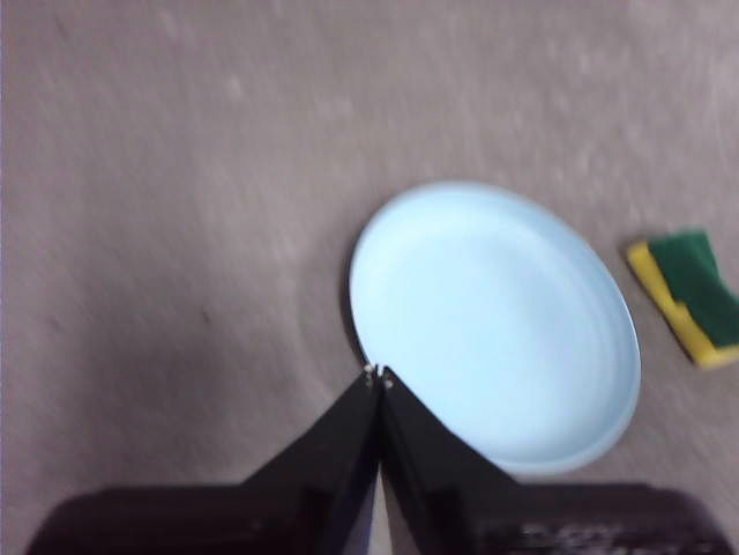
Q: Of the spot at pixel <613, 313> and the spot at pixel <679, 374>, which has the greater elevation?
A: spot at pixel <613, 313>
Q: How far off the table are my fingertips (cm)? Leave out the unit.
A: 16.8
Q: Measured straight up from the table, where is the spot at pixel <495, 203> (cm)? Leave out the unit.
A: 2.5
